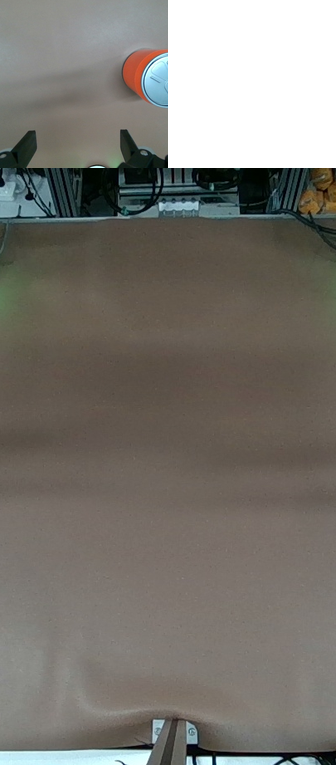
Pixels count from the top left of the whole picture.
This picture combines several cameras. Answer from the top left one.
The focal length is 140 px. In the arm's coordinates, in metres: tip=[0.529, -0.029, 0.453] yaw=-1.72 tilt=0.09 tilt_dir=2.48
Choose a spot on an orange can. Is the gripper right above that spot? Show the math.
Orange can: at (160, 79)
Going straight down, the gripper lands at: (88, 73)
Offset right in the image ≈ 0.212 m
Offset up in the image ≈ 0.011 m, ignoring height (the point only appears below the landing spot because of the viewpoint)
Image right, in the arm's axes = (cos(yaw), sin(yaw)) = (cos(-1.72), sin(-1.72)) = (-0.149, -0.989)
Image up, in the arm's axes = (-sin(yaw), cos(yaw)) = (0.989, -0.149)
Move = offset right × image right + offset up × image up = 0.212 × (-0.149, -0.989) + 0.011 × (0.989, -0.149) = (-0.021, -0.211) m
Goal = tip + move = (0.529, -0.029) + (-0.021, -0.211) = (0.508, -0.240) m
Distance to move = √((-0.021)² + (-0.211)²) = 0.212 m
Lined up (within 0.02 m)? 0.212 ≥ 0.02, so no
